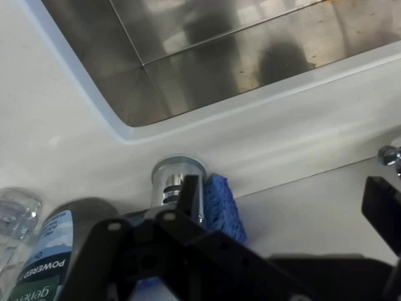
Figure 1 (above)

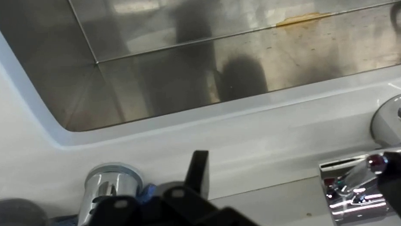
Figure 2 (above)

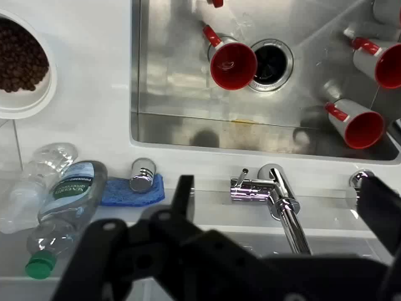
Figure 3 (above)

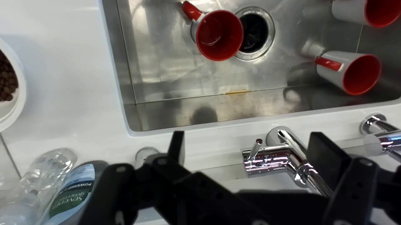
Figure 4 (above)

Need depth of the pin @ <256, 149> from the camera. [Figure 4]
The pin @ <256, 149> lies at roughly 332 millimetres from the camera.
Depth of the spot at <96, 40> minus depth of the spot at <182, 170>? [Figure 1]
Behind the spot at <182, 170>, at a greater camera distance, sits the spot at <96, 40>, by 41 millimetres.
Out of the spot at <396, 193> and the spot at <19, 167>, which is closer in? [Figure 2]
Between the spot at <19, 167> and the spot at <396, 193>, the nearer to the camera turns out to be the spot at <396, 193>.
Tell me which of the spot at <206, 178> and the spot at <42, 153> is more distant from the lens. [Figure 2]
Between the spot at <206, 178> and the spot at <42, 153>, the greater distance from the camera belongs to the spot at <42, 153>.
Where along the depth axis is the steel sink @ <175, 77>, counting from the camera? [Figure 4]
The estimated depth of the steel sink @ <175, 77> from the camera is 546 millimetres.
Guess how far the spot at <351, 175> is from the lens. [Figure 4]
Relative to the camera, the spot at <351, 175> sits at a depth of 98 millimetres.
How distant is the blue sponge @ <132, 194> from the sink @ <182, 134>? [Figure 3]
The Euclidean distance from the sink @ <182, 134> to the blue sponge @ <132, 194> measures 170 millimetres.
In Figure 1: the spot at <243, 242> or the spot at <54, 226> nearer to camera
Comparing the spot at <243, 242> and the spot at <54, 226>, the smaller distance from the camera belongs to the spot at <243, 242>.
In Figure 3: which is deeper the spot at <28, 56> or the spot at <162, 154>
Between the spot at <162, 154> and the spot at <28, 56>, the one that lies farther from the camera is the spot at <162, 154>.
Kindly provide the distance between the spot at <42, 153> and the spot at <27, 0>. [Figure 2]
The Euclidean distance from the spot at <42, 153> to the spot at <27, 0> measures 127 millimetres.
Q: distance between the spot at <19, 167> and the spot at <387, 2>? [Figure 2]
The distance separating the spot at <19, 167> and the spot at <387, 2> is roughly 431 millimetres.
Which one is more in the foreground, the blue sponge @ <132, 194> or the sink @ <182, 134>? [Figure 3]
Between the blue sponge @ <132, 194> and the sink @ <182, 134>, the lens is nearest to the blue sponge.
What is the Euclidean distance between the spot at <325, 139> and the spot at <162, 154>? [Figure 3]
distance from the spot at <325, 139> to the spot at <162, 154> is roughly 395 millimetres
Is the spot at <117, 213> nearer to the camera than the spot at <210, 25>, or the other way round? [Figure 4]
Between the spot at <210, 25> and the spot at <117, 213>, the lens is nearest to the spot at <117, 213>.
